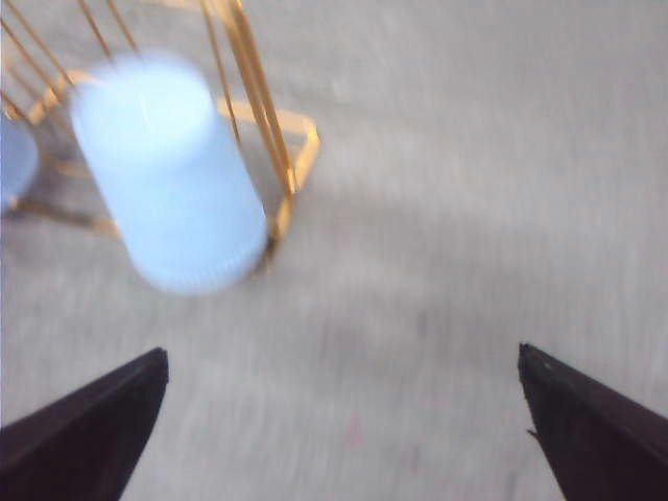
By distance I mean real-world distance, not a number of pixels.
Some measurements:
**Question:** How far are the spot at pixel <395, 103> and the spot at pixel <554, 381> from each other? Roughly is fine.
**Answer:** 31 centimeters

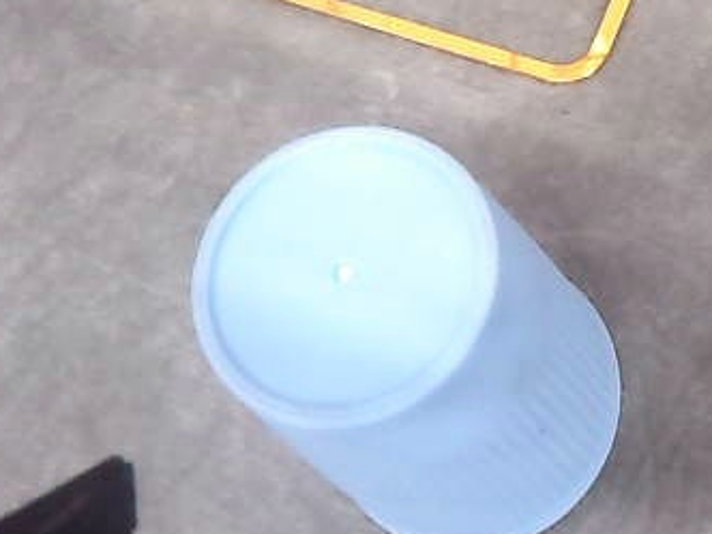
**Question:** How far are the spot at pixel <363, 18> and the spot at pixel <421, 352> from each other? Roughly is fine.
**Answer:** 18 centimeters

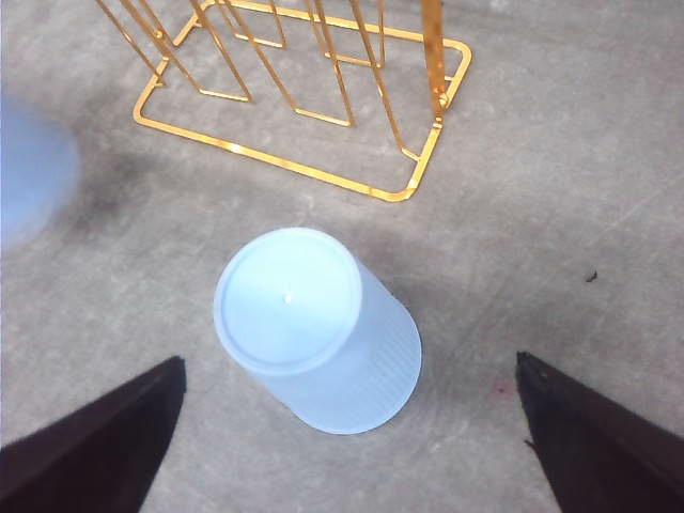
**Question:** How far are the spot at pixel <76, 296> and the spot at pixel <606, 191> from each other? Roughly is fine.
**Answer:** 34 centimeters

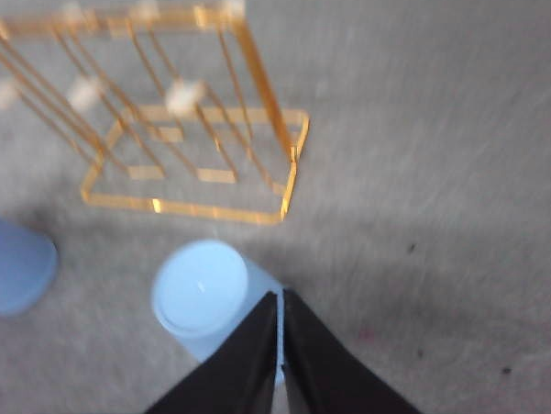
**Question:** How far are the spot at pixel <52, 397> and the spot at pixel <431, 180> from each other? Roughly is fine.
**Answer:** 36 centimeters

